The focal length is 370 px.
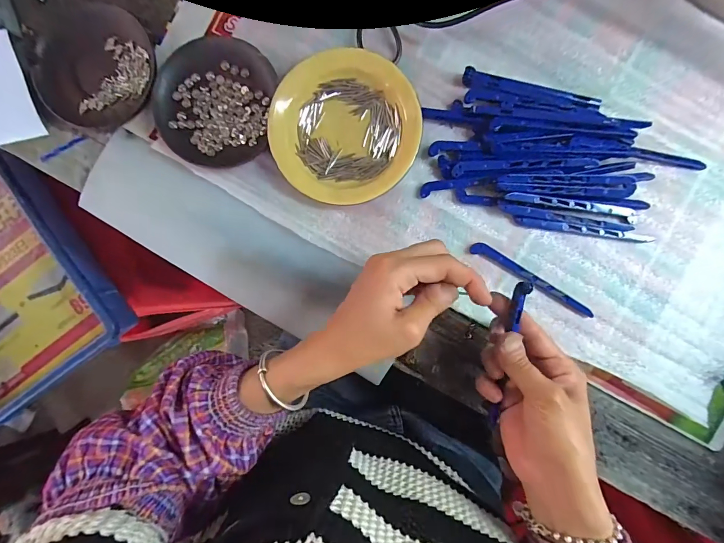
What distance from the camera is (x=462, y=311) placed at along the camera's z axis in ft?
1.109

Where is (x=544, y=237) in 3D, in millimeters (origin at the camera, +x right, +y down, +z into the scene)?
(168, -31, 335)

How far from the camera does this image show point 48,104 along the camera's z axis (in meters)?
0.357

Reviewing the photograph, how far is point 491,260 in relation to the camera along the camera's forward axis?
33.8 cm

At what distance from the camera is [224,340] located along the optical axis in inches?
34.75

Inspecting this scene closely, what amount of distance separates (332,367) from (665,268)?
1.010ft

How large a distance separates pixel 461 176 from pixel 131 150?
31.4cm

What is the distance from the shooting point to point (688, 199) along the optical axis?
1.072 ft

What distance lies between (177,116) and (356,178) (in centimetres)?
17.7

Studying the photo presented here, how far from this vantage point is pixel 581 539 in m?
0.243

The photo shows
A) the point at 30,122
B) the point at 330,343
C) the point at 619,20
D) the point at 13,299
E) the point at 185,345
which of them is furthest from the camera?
the point at 185,345

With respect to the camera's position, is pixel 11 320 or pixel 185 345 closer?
pixel 11 320

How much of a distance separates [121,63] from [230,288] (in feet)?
0.787

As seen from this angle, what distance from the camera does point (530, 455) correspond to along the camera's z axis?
0.262 m

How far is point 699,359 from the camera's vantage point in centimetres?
32.4

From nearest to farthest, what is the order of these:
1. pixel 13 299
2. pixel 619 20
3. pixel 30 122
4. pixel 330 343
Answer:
pixel 330 343 < pixel 619 20 < pixel 30 122 < pixel 13 299

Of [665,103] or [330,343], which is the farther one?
[665,103]

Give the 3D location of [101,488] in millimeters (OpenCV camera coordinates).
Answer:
(-171, 142, 239)

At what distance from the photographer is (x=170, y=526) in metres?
0.256

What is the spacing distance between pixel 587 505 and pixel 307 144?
1.159ft

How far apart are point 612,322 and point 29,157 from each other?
1.936 ft

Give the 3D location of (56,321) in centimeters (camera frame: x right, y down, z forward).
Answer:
(-44.6, 7.3, 53.4)

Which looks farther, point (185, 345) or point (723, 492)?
point (185, 345)
